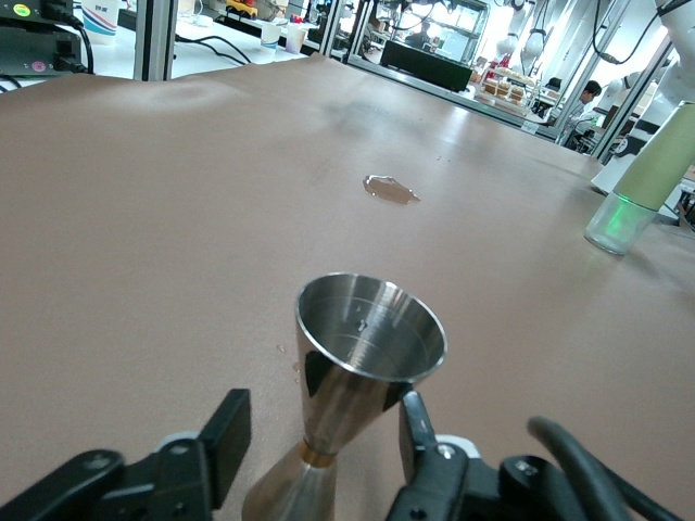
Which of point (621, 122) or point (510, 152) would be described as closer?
point (510, 152)

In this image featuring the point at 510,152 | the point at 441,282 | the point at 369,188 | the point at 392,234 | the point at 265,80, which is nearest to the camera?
the point at 441,282

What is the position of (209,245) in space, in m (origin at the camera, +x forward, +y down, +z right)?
(0.345, -0.016, -0.116)

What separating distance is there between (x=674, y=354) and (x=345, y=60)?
217.5 centimetres

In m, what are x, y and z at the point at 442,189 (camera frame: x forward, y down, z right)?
(0.683, -0.123, 0.149)

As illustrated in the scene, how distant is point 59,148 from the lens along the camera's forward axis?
40.2 cm

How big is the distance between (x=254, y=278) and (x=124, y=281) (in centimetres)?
9.0

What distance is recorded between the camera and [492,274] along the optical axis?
0.471 m

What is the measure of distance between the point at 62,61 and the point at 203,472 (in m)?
0.697

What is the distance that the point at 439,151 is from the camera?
91.1cm

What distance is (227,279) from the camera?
31.6 centimetres

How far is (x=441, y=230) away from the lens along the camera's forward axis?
0.531 m

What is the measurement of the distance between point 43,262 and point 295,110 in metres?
0.635

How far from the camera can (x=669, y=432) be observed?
12.85 inches

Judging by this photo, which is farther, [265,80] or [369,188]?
[265,80]

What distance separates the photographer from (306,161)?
59.2 cm

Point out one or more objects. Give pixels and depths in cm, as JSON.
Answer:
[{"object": "steel jigger", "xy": [369, 337], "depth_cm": 13.8}, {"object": "tall yellow-green bottle", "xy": [641, 183], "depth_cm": 63.0}, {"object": "small puddle", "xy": [391, 189], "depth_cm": 60.6}]

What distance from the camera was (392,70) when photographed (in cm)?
223.7
